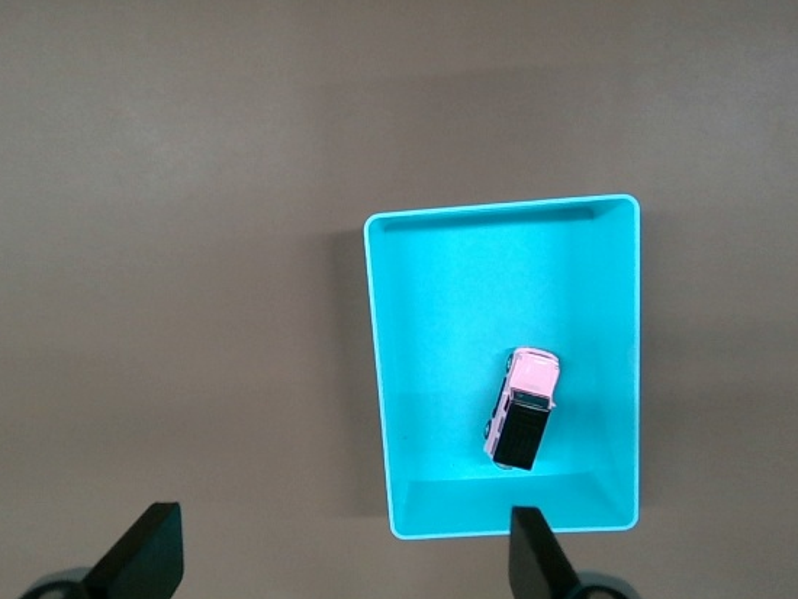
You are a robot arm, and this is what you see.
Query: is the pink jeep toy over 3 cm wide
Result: Yep
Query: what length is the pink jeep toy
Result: 12.6 cm
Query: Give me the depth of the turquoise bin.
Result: 59.8 cm
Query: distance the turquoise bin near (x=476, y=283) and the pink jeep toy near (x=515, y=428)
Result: 15.6 cm
